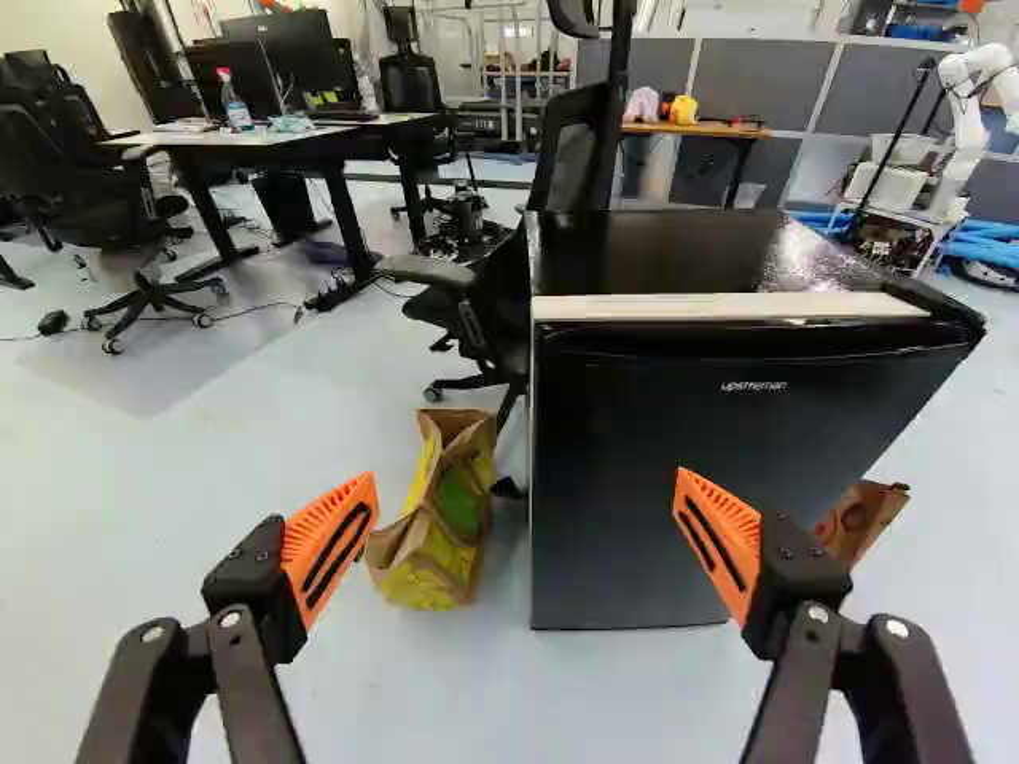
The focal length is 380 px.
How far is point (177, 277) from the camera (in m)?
2.419
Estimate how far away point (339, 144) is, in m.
1.598
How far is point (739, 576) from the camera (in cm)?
12.6
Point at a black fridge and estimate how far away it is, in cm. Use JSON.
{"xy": [780, 406], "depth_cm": 41.9}
